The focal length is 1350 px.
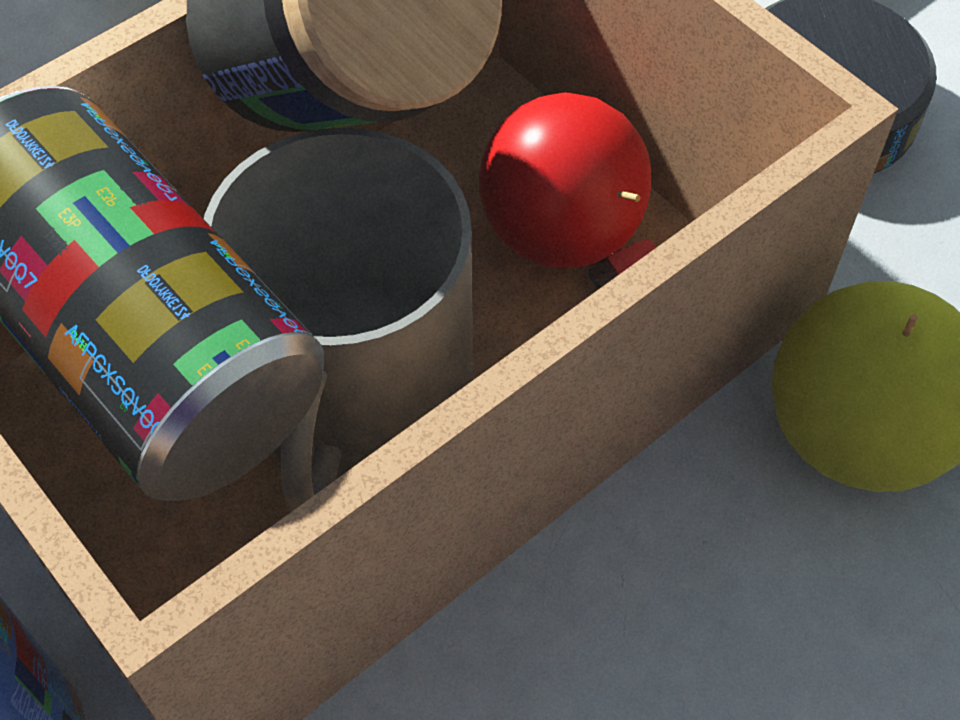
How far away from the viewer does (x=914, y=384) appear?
17.87 inches

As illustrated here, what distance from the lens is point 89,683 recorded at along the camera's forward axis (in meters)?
0.47

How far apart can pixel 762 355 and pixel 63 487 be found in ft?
0.90

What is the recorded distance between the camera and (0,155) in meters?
0.39

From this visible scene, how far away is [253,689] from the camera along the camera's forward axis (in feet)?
1.35

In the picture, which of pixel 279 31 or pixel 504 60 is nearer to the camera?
pixel 279 31

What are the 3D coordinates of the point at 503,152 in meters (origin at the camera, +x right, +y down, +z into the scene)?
(0.009, -0.079, 0.516)

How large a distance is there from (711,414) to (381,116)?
7.29 inches

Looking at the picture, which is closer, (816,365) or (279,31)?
(279,31)

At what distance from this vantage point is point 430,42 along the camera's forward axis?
41.0cm

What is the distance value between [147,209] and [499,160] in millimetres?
167

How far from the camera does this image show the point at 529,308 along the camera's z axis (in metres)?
0.55

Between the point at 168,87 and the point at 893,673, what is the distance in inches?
13.04

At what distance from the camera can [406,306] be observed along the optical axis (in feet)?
1.78

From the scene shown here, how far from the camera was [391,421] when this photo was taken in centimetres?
47.3

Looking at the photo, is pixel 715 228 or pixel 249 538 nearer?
pixel 715 228

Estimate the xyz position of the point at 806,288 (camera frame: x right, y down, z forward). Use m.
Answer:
(0.125, -0.027, 0.517)
